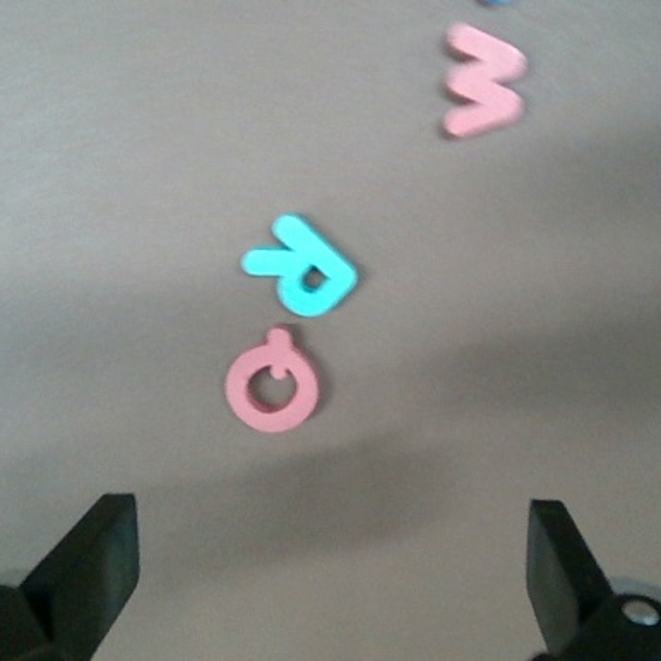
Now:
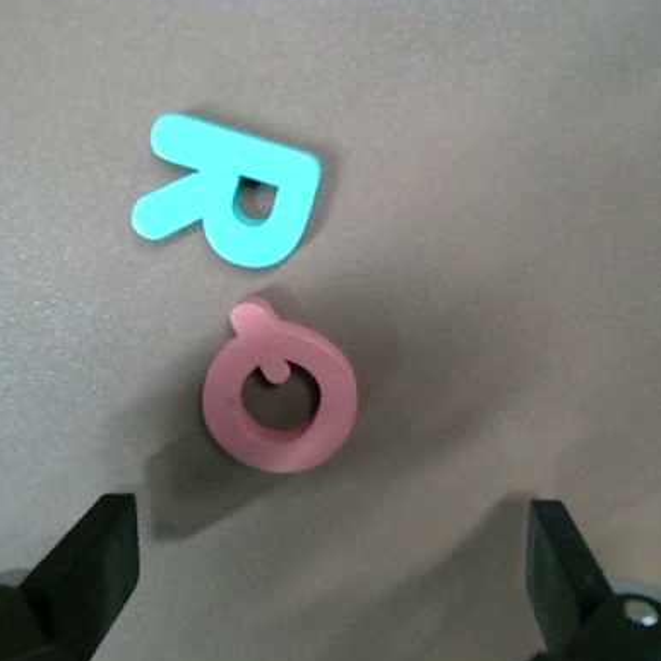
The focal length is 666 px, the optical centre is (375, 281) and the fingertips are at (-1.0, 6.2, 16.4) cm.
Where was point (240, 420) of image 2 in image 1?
[244, 391]
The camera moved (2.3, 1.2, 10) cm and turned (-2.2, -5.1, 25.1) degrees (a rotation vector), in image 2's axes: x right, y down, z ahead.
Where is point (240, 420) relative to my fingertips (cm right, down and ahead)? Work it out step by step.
Match in image 1: (244, 391)
Lens distortion: small
Without the rotation = (244, 391) rotated by (2.2, 5.1, -25.1) degrees = (356, 396)
Parallax in x = 356 - 240 = 116 px
Pixels from centre = 356 - 375 = -19 px
Depth = (focal length * move right - pixels from centre * move ahead) / parallax = (666 * 2.3 - (-19) * 10) / 116 = (1531.8 - (-190)) / 116 = 1721.8 / 116 = 14.8 cm
Right of the camera = (x - centre x) * depth / focal length = (240 - 375) * 14.8 / 666 = -3.0 cm
Down from the camera = (y - centre y) * depth / focal length = (420 - 281) * 14.8 / 666 = 3.1 cm
From the fingertips = (right, down, depth) - fingertips = (-3.0, 3.1, 14.8) - (-1.0, 6.2, 16.4) = (-2.0, -3.1, -1.6) cm
Is that point where the fingertips would close? no
